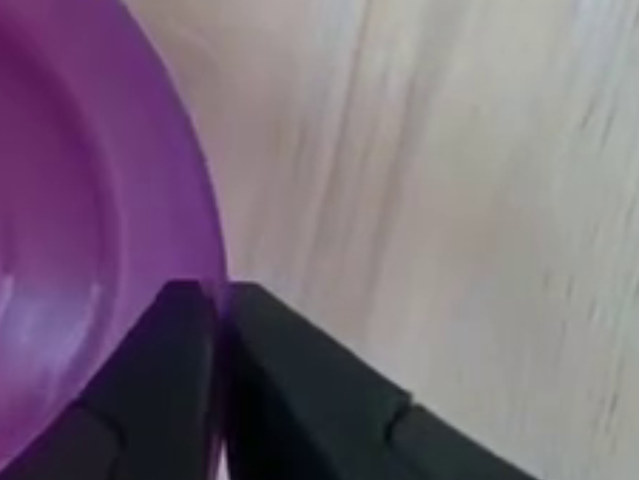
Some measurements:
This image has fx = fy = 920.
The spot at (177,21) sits 5 in from the camera.
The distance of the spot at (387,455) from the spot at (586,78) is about 4 in.
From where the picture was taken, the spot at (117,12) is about 5 in away.
